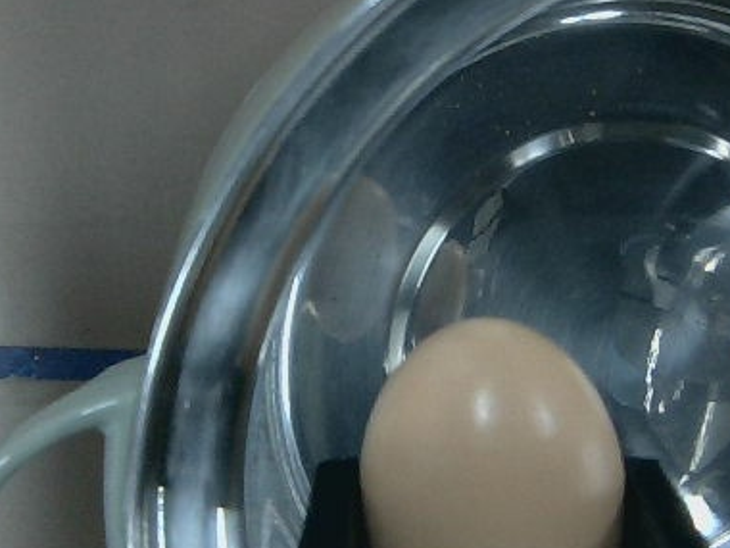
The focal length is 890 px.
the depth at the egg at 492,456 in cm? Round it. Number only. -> 13
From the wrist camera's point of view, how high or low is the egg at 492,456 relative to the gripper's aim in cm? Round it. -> 2 up
